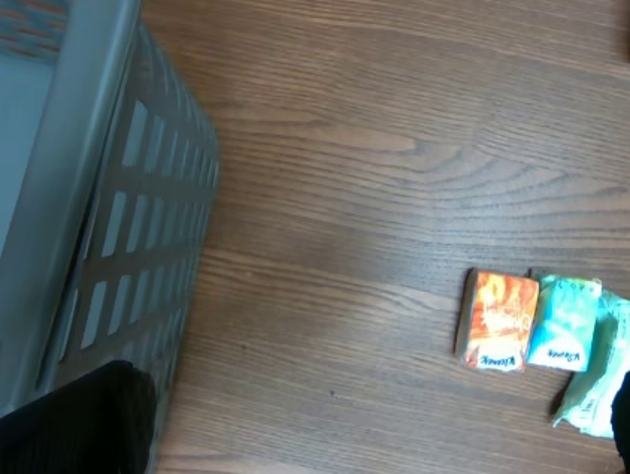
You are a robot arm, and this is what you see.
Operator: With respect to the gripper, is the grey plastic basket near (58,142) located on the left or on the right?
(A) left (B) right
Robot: (A)
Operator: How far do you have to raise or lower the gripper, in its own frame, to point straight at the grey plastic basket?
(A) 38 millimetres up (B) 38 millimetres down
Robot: (A)
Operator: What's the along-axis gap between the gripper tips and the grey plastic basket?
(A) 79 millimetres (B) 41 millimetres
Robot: (B)
